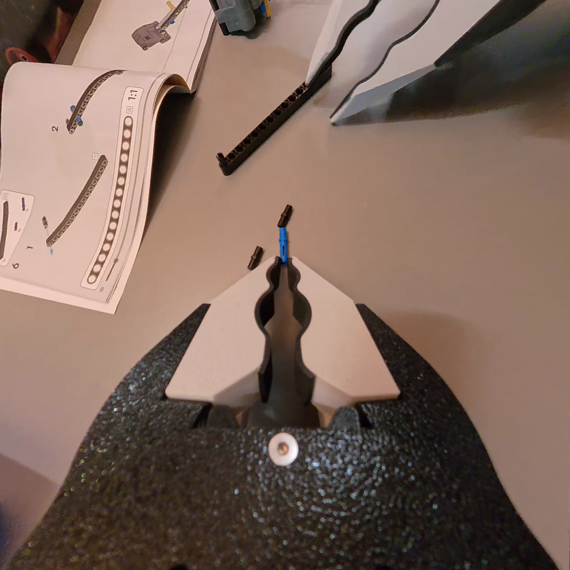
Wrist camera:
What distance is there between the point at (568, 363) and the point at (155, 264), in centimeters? 24.6 cm.
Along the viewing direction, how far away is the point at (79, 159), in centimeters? 17.4 cm.
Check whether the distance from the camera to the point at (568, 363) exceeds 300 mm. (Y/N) N.
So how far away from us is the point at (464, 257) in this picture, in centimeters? 14.3 cm.
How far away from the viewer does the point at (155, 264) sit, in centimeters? 16.4 cm.
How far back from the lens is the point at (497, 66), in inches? 6.9 in.
